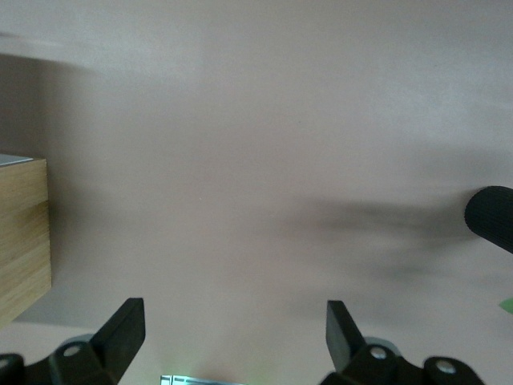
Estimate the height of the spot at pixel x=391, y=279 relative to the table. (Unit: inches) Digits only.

0.0

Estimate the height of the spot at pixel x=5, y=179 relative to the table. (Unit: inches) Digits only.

3.6

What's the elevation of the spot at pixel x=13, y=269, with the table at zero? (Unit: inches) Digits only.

3.5

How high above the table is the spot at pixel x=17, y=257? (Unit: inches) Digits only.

3.1

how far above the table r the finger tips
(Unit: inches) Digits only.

15.3

